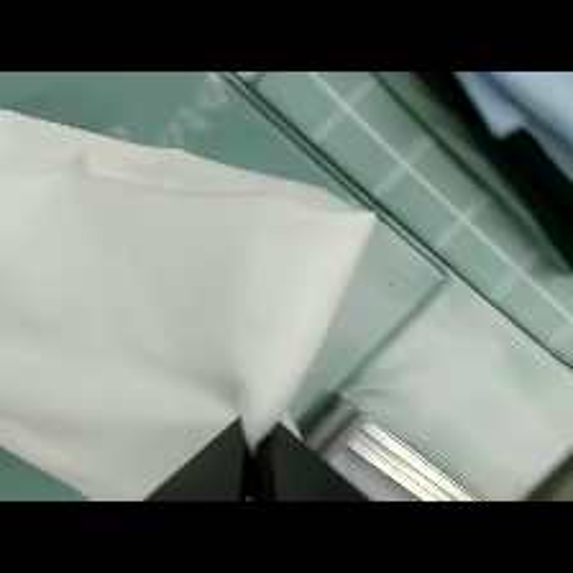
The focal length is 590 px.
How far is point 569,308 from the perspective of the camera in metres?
0.385

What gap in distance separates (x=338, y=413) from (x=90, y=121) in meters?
0.238

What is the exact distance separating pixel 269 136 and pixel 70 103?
12.0 cm

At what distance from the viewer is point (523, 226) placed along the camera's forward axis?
1.233 ft

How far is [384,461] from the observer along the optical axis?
0.390 meters

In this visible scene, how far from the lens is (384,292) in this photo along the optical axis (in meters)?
0.378

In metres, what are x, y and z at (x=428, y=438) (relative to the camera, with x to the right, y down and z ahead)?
(0.121, 0.080, 0.393)

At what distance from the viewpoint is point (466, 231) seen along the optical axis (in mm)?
375

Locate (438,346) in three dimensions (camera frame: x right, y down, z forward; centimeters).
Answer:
(12.5, 1.8, 38.5)

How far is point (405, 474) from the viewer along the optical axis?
391 mm

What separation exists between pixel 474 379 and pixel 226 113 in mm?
235

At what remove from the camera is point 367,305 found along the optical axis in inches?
14.88

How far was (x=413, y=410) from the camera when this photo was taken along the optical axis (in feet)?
1.279

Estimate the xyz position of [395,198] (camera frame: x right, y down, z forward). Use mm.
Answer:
(92, -77, 370)

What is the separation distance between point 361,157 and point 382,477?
208mm

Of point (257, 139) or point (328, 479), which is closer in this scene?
point (328, 479)

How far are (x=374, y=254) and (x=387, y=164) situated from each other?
56mm

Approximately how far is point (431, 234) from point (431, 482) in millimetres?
165

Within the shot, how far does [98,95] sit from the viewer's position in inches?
13.54
